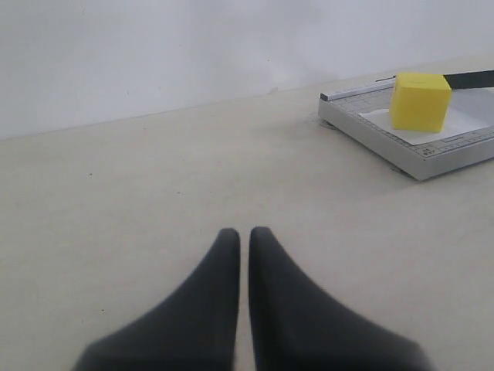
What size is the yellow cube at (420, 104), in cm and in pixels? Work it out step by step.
Actual span ~ 8.0 cm
Endpoints: (418, 130), (423, 73)
Span in the image = sqrt((423 - 418)**2 + (130 - 73)**2) = 57 px
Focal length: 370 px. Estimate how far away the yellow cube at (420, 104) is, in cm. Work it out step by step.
Distance = focal length * actual span / span in the image = 370 * 8.0 / 57 = 51.9 cm
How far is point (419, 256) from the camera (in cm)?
36.4
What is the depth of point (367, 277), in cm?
34.3
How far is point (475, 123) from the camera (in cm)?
52.3
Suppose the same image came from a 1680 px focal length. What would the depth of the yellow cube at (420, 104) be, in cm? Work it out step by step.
Distance = focal length * actual span / span in the image = 1680 * 8.0 / 57 = 235.8 cm
